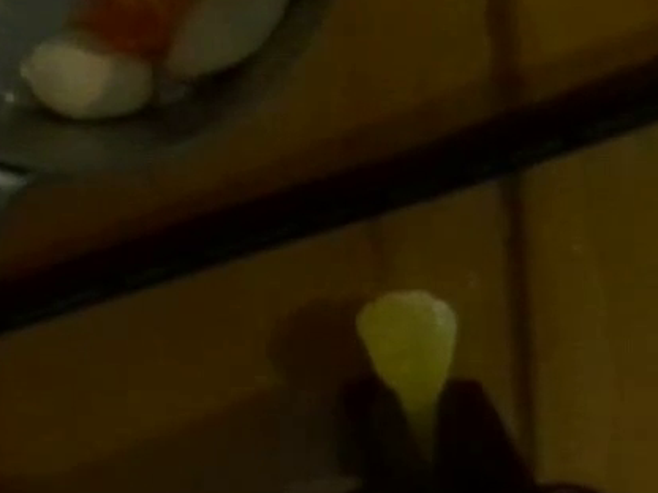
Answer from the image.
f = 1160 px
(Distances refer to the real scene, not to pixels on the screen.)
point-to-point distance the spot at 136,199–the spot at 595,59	0.064 m
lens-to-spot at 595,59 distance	0.160 m
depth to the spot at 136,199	0.159 m
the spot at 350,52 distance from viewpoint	0.156 m
